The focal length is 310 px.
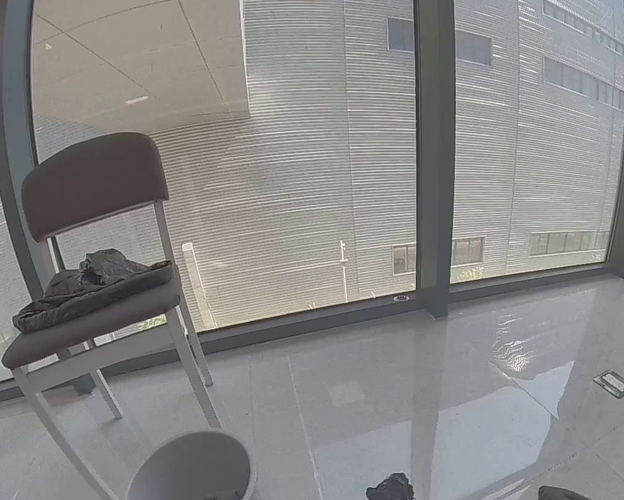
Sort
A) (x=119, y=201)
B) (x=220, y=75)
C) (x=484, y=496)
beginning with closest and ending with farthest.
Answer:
(x=484, y=496)
(x=119, y=201)
(x=220, y=75)

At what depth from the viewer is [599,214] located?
1.487 m

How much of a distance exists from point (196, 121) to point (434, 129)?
2.726 feet

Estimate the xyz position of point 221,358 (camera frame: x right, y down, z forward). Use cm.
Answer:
(-35.8, 39.6, 116.3)

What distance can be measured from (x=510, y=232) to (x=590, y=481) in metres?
1.243

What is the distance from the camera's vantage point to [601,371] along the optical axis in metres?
0.710

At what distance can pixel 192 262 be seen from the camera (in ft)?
3.945

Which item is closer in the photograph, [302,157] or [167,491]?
[167,491]

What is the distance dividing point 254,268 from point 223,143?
467 mm

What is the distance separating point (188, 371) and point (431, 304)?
1.002 m

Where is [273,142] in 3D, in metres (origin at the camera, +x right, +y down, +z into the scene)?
(-0.143, -0.385, 1.163)

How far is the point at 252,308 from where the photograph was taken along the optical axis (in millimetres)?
1284

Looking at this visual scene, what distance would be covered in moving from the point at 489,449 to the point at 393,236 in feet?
3.046

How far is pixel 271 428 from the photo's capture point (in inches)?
30.32

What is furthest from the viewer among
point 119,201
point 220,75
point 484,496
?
point 220,75

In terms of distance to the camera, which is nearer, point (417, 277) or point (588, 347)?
point (588, 347)

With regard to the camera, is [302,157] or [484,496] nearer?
[484,496]

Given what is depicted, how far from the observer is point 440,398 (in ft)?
2.521

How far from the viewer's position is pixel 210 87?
3.546 feet

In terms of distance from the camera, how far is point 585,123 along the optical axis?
52.32 inches

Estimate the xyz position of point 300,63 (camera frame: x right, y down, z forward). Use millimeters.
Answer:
(-64, -668, 1117)

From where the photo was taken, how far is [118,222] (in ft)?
3.626

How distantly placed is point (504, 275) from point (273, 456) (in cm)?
141.3
